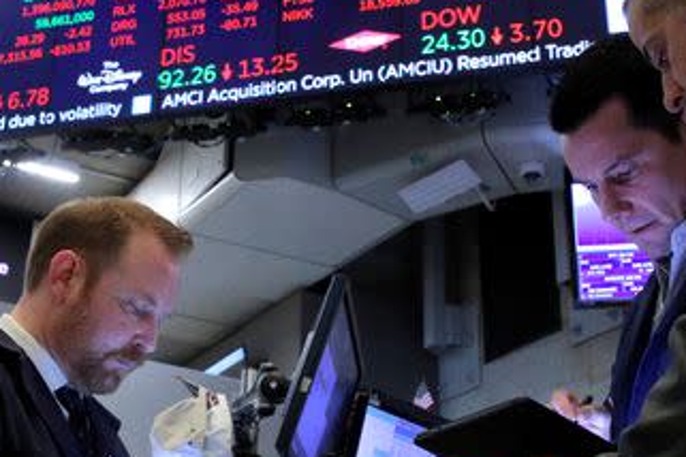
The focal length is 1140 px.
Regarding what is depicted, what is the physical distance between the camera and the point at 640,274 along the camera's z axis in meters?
5.46

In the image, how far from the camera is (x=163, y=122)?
19.1ft

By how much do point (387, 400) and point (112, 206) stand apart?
0.92m

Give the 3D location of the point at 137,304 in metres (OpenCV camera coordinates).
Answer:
(-0.39, 0.15, 2.15)

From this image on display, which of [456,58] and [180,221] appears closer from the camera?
[456,58]

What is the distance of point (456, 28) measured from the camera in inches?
203

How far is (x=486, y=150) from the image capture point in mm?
5990

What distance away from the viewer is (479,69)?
4999mm

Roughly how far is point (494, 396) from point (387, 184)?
6.15ft

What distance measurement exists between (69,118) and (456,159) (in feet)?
6.63

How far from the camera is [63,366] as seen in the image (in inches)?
81.8

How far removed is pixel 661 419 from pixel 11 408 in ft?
3.40

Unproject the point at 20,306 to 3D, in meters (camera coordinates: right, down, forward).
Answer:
(-0.62, 0.15, 2.16)

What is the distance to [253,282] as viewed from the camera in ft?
26.2

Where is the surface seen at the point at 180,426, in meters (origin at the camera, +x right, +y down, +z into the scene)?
(-0.41, 0.50, 2.80)

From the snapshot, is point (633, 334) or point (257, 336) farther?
point (257, 336)

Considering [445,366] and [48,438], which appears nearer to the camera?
[48,438]

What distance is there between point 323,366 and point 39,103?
3439 mm

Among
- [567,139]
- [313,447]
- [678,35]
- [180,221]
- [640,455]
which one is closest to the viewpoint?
[640,455]

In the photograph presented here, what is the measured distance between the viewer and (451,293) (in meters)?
8.13

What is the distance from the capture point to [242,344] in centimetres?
868

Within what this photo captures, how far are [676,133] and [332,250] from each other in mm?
5461

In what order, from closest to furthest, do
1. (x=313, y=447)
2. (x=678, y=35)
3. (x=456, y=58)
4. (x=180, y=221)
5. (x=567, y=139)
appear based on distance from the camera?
(x=678, y=35), (x=567, y=139), (x=313, y=447), (x=456, y=58), (x=180, y=221)
